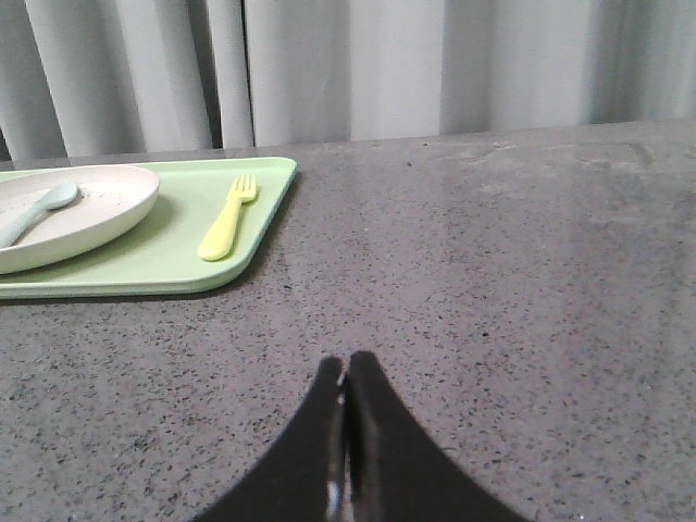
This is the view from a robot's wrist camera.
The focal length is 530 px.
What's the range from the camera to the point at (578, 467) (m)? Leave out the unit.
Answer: 0.197
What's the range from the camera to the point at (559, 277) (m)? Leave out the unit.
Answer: 0.319
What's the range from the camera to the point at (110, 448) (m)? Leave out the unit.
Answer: 0.224
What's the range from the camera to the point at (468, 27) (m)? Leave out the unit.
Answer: 0.608
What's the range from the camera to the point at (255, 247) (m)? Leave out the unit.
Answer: 0.367
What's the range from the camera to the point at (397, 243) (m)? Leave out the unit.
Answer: 0.380
